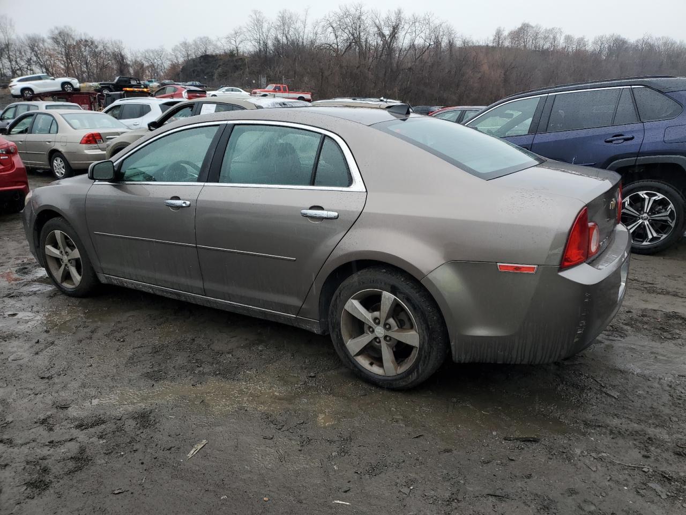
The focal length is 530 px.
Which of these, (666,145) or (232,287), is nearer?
(232,287)

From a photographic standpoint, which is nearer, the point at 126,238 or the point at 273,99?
the point at 126,238

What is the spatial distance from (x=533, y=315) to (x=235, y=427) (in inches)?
64.9

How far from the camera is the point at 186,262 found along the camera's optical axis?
3797mm

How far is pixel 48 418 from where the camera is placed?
9.69 feet

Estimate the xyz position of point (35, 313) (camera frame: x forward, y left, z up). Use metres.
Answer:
(4.50, 2.60, -0.47)

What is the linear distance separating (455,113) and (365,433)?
11436 mm

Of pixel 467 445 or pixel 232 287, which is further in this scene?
pixel 232 287

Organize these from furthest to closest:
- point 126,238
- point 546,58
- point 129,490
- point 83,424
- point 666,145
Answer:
1. point 546,58
2. point 666,145
3. point 126,238
4. point 83,424
5. point 129,490

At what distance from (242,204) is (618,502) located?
2.56 meters

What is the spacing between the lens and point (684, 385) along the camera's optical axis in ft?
10.2

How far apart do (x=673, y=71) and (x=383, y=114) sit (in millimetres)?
74064

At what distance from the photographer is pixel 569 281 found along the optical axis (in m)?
2.54

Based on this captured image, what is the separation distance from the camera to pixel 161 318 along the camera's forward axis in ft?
14.3

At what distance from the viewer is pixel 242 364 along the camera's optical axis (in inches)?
140

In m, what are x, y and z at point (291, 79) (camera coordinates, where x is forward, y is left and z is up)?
(64.00, 6.14, 21.33)

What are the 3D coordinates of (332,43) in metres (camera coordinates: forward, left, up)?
(60.53, 1.19, 24.25)

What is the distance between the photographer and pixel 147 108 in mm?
14914

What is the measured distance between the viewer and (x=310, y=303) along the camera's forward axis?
3320 millimetres

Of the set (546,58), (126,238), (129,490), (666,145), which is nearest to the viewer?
(129,490)

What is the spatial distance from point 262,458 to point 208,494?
12.6 inches

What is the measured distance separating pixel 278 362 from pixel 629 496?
83.7 inches

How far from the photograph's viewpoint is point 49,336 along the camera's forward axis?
4.04m
